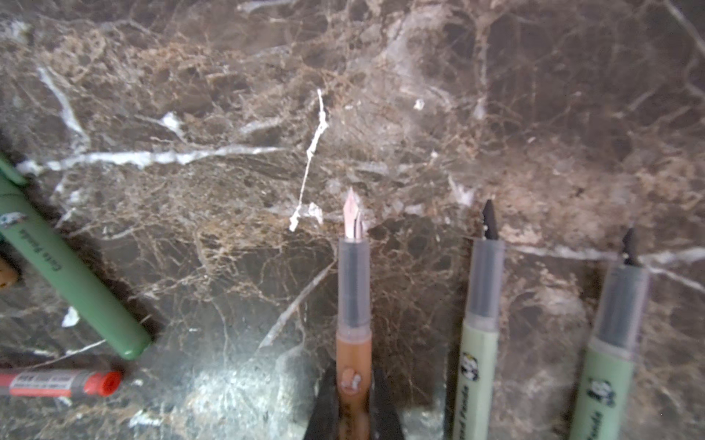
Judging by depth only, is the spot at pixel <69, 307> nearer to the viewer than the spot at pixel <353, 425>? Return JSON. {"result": false}
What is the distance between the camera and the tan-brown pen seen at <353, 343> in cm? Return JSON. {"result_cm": 7.8}
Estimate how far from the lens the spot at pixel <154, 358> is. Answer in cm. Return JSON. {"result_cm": 10.5}
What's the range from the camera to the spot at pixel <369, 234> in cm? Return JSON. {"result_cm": 10.1}
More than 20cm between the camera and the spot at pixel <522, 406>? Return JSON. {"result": false}
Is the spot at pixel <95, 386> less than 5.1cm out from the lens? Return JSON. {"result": false}
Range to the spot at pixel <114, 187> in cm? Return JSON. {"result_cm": 10.6}
